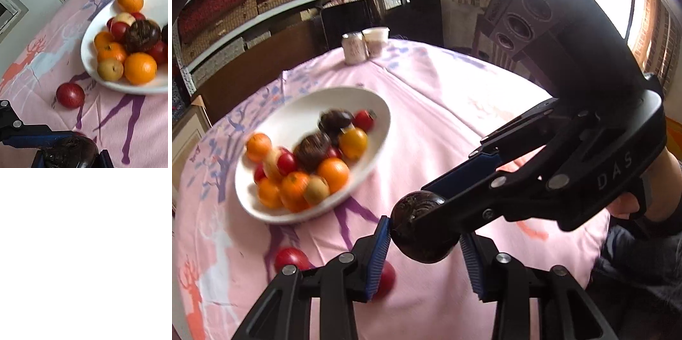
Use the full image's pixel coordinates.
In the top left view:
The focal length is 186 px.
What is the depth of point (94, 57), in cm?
26.7
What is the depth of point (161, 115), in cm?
17.7
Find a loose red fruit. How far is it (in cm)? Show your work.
Position in the image: (70, 95)
Endpoints: (55, 96), (84, 96)
Span in pixels = 84 - 55 = 29 px
Actual span ≈ 4.0 cm
Depth = focal length · actual span / span in pixels = 186 · 4.0 / 29 = 25.7 cm
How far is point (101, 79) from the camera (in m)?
0.208
